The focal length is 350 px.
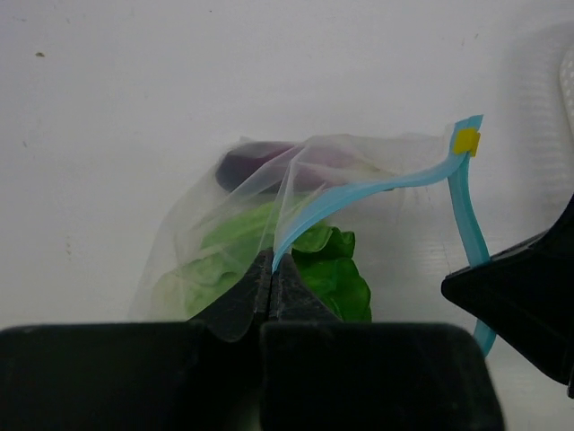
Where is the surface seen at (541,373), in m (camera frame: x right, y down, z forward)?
(0.219, 0.133, 0.302)

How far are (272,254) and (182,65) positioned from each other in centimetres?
32.2

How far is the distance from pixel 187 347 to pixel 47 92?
1.498 ft

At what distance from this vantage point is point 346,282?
23.5cm

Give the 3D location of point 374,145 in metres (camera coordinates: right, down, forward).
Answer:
(0.085, -0.075, 0.350)

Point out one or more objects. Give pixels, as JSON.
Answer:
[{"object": "clear zip-top bag", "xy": [224, 233]}]

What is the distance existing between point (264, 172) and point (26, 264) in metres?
0.249

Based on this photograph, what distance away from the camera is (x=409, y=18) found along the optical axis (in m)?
0.382

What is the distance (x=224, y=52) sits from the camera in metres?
0.383

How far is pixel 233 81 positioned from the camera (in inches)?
14.74

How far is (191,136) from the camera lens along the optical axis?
1.188 feet

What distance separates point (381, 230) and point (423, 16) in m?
0.246

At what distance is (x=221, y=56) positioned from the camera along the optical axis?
0.382 m

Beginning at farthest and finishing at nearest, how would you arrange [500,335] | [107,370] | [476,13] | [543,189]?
[476,13] → [543,189] → [500,335] → [107,370]

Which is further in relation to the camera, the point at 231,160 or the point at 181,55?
the point at 181,55

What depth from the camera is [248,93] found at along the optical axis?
1.215 feet

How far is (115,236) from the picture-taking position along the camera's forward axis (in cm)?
34.1

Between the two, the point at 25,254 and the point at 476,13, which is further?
the point at 476,13
